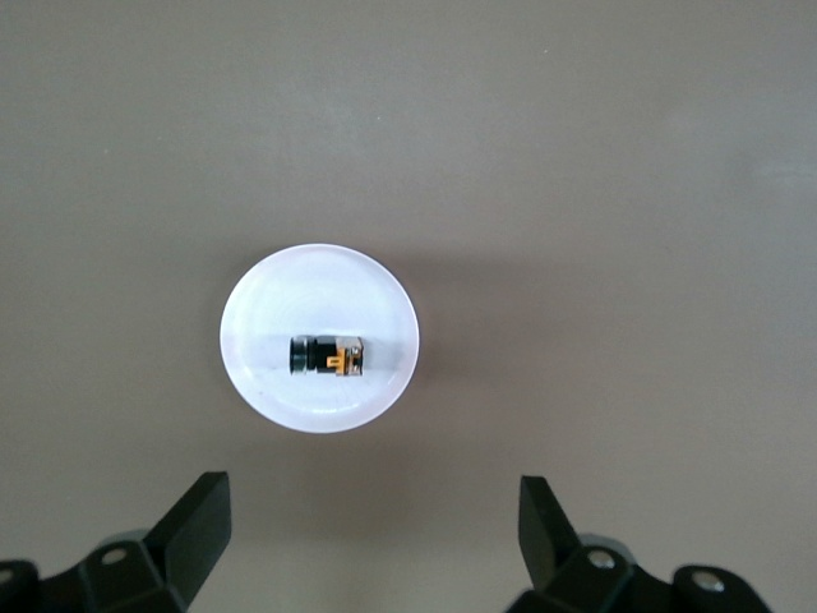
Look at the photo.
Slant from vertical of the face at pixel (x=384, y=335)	87 deg
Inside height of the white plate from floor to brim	15mm
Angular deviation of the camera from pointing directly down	13 deg
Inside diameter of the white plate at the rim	175mm
